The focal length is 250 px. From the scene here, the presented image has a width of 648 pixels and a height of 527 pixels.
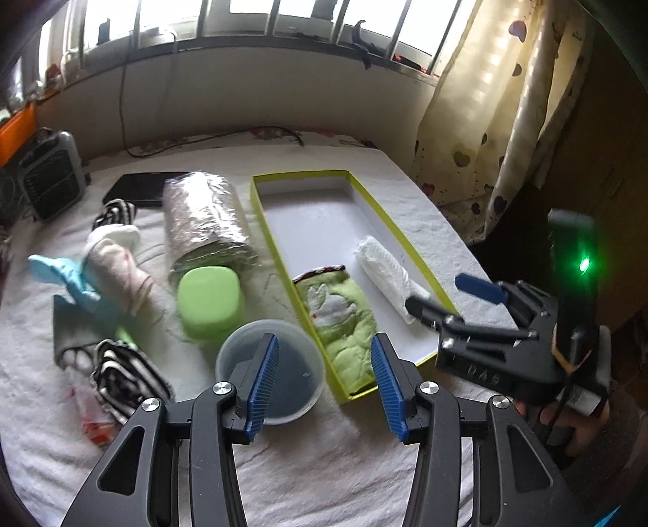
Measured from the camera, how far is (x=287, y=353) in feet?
0.51

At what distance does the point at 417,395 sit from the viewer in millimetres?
73

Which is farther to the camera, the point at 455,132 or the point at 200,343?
the point at 455,132

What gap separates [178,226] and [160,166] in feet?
0.81

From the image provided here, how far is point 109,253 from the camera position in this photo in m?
0.16

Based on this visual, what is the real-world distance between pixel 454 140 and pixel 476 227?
0.26m

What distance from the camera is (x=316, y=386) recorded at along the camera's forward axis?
147mm

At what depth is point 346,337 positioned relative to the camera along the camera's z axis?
7.59 inches

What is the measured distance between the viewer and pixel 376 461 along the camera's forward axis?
168 millimetres

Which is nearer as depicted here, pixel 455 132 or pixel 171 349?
pixel 171 349

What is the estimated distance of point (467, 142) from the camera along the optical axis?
508 mm

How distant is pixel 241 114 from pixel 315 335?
48.5 centimetres

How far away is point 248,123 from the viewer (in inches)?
17.76

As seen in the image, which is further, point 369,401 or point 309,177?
point 309,177

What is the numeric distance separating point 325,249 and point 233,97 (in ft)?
1.30

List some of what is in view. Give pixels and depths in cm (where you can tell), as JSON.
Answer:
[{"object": "light blue cloth", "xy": [77, 283]}, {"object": "clear plastic tub", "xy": [298, 377]}, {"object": "foil-wrapped roll", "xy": [207, 218], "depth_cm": 19.3}, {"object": "green embroidered cloth", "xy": [346, 324], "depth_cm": 19.8}, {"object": "grey heater", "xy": [53, 174]}, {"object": "heart-print curtain", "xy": [506, 133]}]

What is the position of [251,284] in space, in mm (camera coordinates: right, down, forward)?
(-72, 9, 245)

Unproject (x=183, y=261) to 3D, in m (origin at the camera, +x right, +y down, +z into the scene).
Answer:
(-0.111, -0.011, 0.178)
